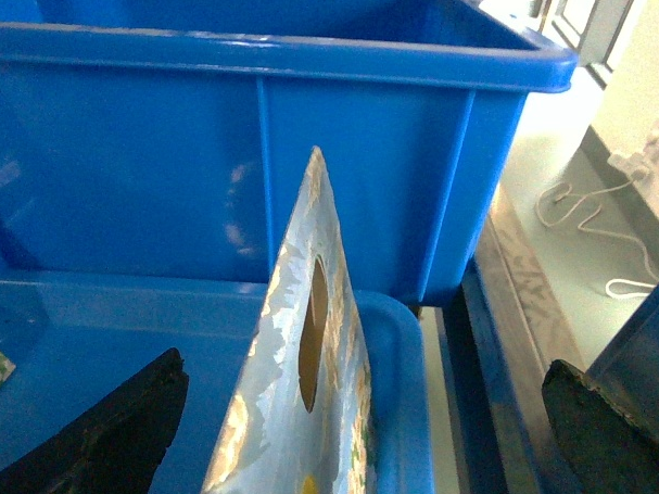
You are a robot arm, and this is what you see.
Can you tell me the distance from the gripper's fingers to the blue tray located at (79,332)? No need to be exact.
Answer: 10 in.
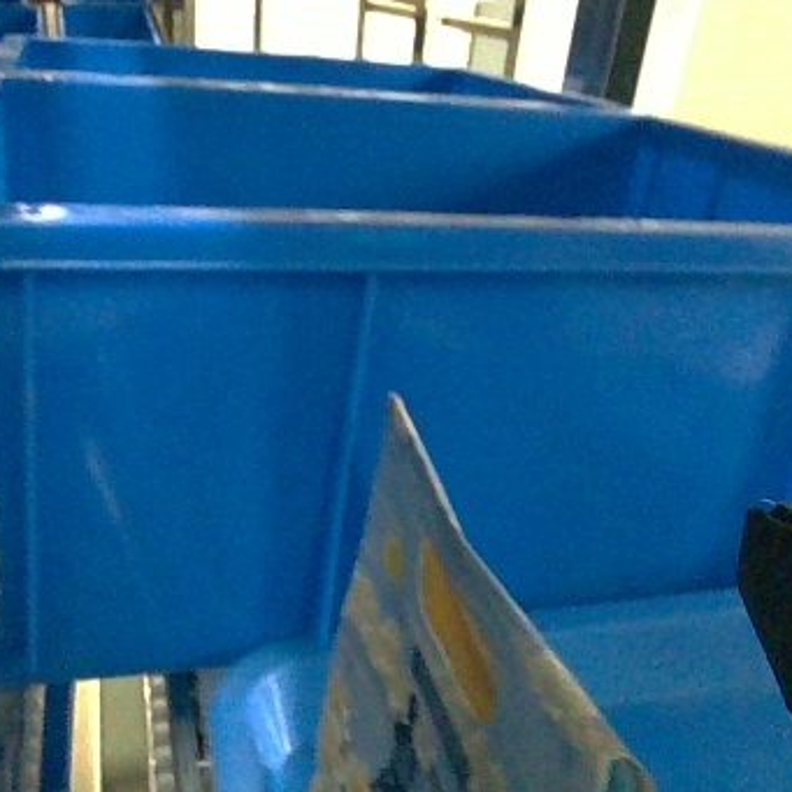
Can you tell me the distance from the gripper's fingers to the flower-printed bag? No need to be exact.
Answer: 4 in.
